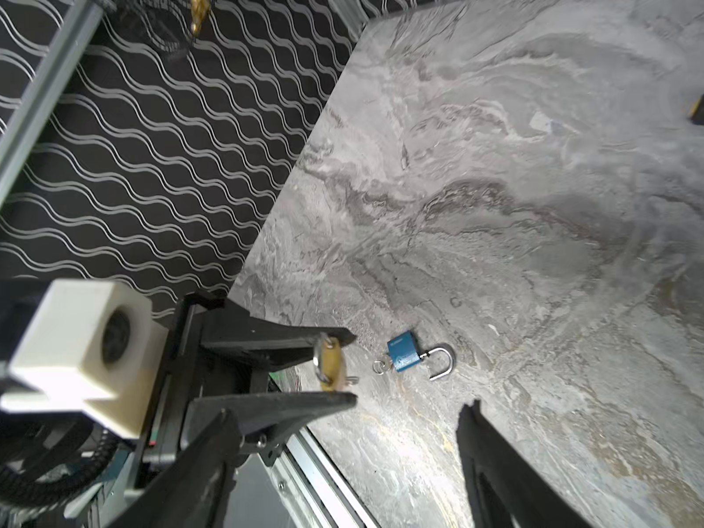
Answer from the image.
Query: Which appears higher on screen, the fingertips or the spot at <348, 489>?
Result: the fingertips
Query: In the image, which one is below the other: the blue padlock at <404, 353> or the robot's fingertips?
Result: the robot's fingertips
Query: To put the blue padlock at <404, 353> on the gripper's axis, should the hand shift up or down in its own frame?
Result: down
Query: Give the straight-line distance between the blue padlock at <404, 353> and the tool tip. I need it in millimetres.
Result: 283
